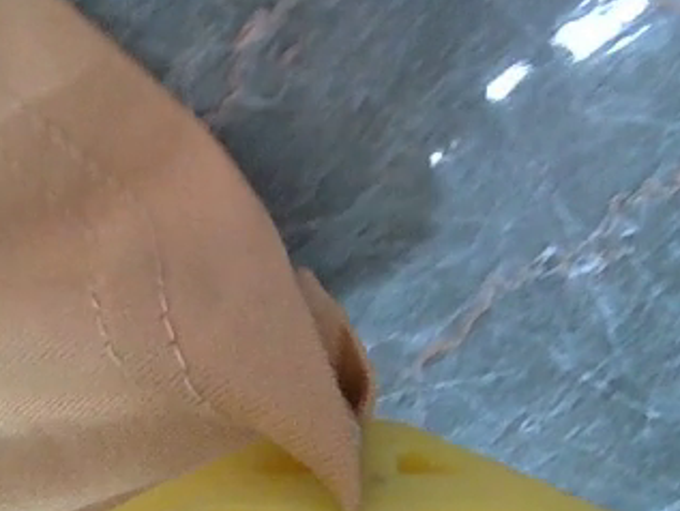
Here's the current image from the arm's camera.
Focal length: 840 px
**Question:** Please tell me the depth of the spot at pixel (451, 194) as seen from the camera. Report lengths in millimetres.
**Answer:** 106

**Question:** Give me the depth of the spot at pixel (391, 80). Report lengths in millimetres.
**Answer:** 97

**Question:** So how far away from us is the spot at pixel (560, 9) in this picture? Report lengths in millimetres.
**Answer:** 94

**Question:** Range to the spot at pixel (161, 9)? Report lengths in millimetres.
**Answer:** 90

